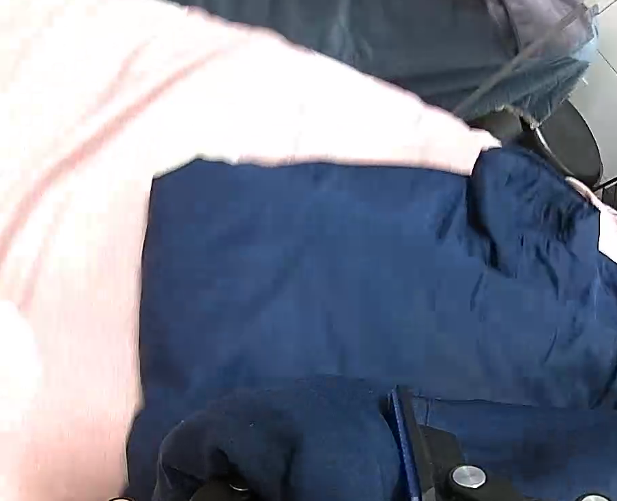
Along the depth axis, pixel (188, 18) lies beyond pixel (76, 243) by 10 cm.
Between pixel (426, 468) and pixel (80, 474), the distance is 21 cm.
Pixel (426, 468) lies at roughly 7 cm from the camera.
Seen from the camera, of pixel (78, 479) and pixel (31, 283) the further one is pixel (31, 283).
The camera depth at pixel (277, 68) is 35 cm.
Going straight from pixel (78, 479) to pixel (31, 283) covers 12 cm.
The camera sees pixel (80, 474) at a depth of 18 cm.
